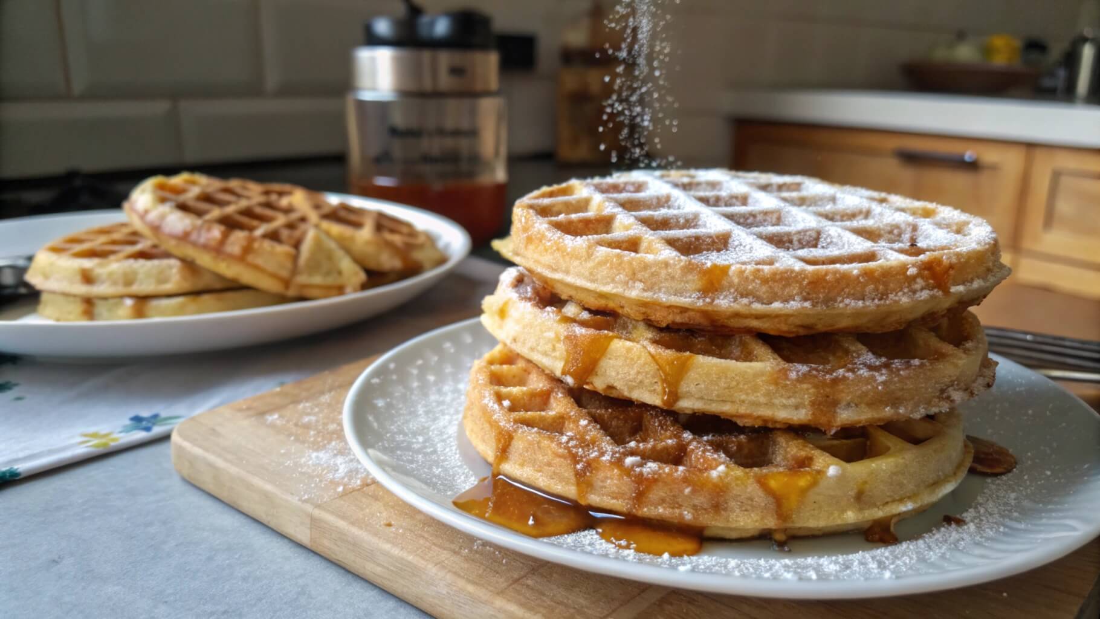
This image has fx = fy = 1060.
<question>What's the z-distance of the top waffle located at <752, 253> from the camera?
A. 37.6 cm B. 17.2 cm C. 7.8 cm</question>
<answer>A.</answer>
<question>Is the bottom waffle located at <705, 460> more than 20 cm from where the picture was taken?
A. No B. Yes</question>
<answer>B.</answer>
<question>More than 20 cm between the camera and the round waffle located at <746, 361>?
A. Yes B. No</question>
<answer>A.</answer>
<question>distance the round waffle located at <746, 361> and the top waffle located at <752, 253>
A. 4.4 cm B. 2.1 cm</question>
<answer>A.</answer>
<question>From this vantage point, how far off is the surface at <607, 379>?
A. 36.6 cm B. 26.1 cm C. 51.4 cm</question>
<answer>A.</answer>
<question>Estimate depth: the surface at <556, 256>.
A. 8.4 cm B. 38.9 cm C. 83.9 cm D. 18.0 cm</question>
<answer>B.</answer>
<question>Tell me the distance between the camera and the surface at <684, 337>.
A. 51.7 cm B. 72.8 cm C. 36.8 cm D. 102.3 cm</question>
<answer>C.</answer>
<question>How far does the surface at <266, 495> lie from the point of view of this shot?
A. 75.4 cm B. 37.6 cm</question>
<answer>B.</answer>
